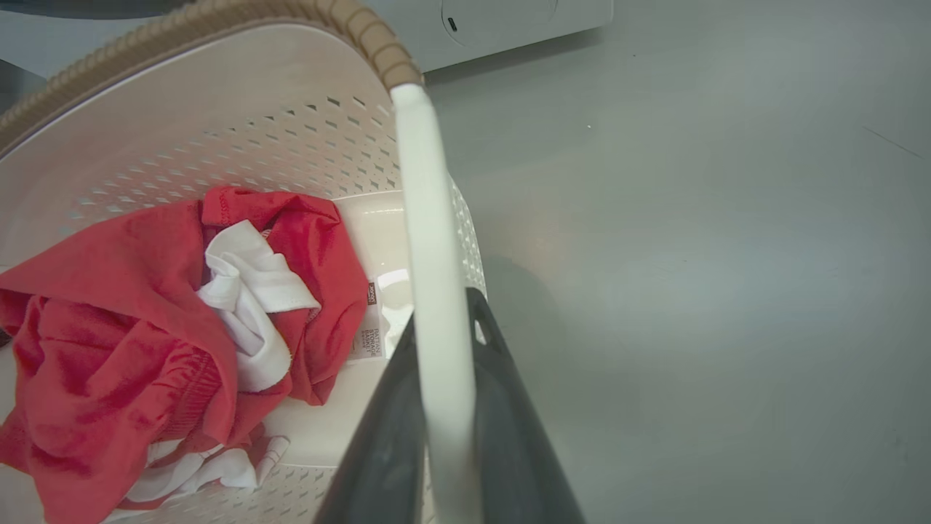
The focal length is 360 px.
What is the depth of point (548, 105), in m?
0.229
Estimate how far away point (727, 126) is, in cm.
19.8
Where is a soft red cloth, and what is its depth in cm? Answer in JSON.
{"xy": [124, 348], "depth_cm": 16.5}
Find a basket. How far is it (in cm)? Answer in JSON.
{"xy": [257, 95], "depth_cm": 15.7}
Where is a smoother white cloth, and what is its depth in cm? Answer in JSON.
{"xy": [253, 288], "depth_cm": 19.6}
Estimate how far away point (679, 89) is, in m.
0.207
